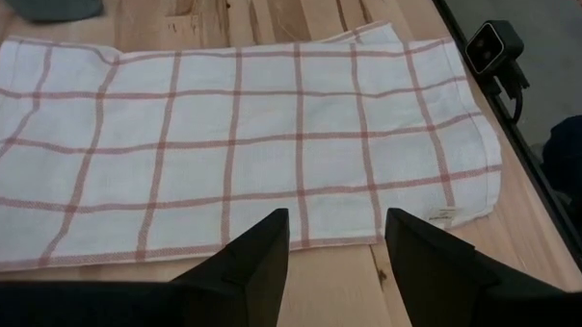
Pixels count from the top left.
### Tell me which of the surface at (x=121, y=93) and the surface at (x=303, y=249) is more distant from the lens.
surface at (x=121, y=93)

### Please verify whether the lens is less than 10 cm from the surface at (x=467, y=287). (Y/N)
Y

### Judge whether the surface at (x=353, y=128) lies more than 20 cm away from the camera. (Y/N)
Y

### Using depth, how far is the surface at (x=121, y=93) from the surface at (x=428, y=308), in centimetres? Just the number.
34.5

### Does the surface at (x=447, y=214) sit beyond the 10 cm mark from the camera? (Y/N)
Y

